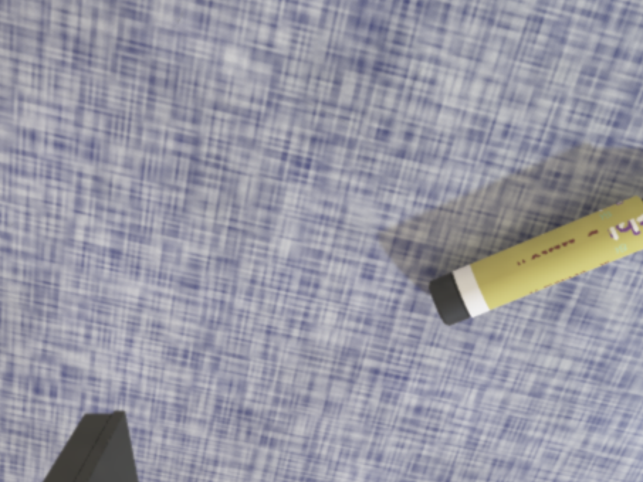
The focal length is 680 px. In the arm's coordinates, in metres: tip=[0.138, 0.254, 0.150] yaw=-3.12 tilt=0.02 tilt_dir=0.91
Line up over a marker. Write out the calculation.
Marker: pixel (561, 254)
Going straight down, the gripper lands at: (414, 202)
Offset right in the image ≈ 0.042 m
Offset up in the image ≈ -0.012 m
Image right, in the arm's axes = (cos(yaw), sin(yaw)) = (cos(-3.12), sin(-3.12)) = (-1.000, -0.022)
Image up, in the arm's axes = (-sin(yaw), cos(yaw)) = (0.022, -1.000)
Move = offset right × image right + offset up × image up = 0.042 × (-1.000, -0.022) + (-0.012) × (0.022, -1.000) = (-0.042, 0.011) m
New position = tip + move = (0.138, 0.254) + (-0.042, 0.011) = (0.096, 0.265) m
Distance to move = √((-0.042)² + 0.011²) = 0.043 m
Already lined up (within 0.02 m)? 0.043 ≥ 0.02, so no
